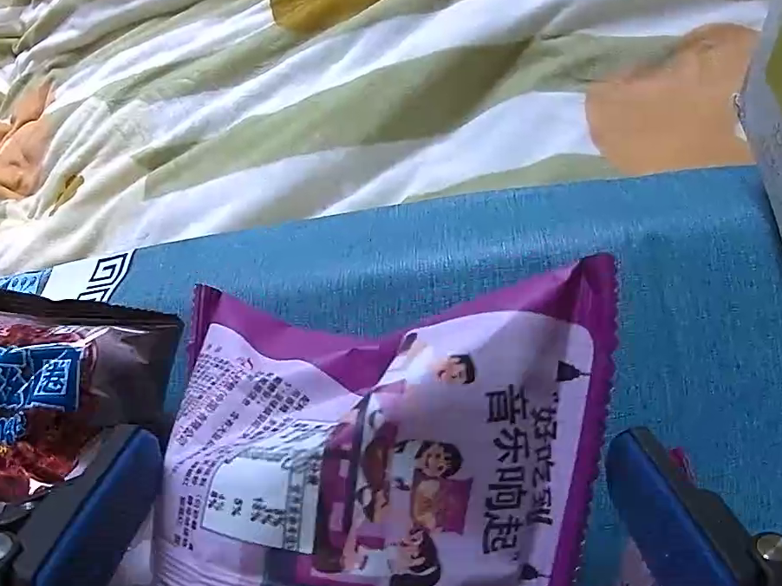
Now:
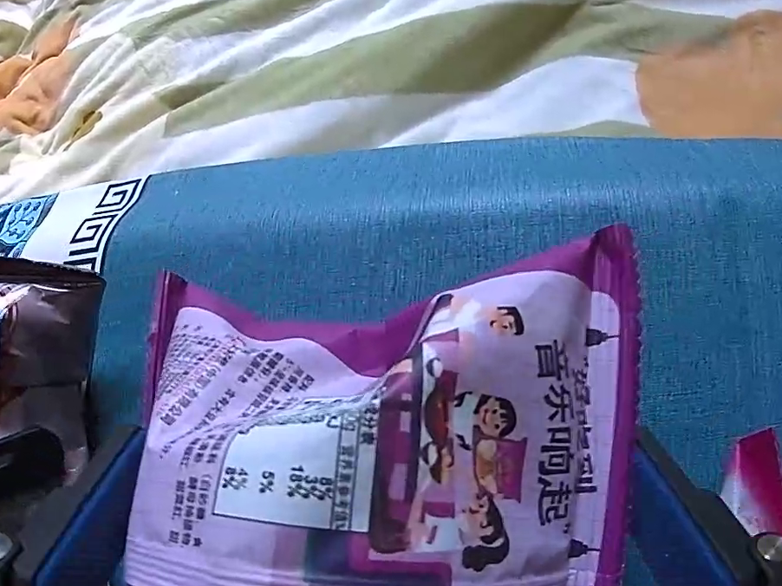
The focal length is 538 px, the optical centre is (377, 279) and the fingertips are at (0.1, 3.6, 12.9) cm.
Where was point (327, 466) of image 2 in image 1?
[280, 500]
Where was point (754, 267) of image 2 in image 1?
[680, 296]
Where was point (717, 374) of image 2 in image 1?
[647, 396]
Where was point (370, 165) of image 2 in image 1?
[331, 231]
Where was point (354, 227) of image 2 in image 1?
[318, 293]
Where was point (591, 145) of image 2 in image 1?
[529, 195]
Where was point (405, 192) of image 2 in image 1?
[361, 257]
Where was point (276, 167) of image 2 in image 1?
[249, 238]
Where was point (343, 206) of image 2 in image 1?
[308, 273]
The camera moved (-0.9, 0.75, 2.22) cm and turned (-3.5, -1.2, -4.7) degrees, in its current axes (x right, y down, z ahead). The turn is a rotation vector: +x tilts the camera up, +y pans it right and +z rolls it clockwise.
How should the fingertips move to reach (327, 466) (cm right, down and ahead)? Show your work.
In image 1: (280, 500)
Lens distortion: too large to triangulate
Depth ≈ 8.7 cm
Right of the camera ≈ -0.9 cm
Down from the camera ≈ 3.2 cm
Offset = (right, down, depth) − fingertips = (-0.9, 3.2, 8.7) − (0.1, 3.6, 12.9) = (-1.0, -0.4, -4.2) cm
Between the fingers? maybe
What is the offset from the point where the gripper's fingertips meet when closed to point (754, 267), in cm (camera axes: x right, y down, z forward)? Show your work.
In image 1: (680, 296)
Lens distortion: too large to triangulate
Depth ≈ 12.2 cm
Right of the camera ≈ 10.5 cm
Down from the camera ≈ -0.3 cm
Offset = (right, down, depth) − fingertips = (10.5, -0.3, 12.2) − (0.1, 3.6, 12.9) = (10.4, -3.9, -0.7) cm
Between the fingers? no
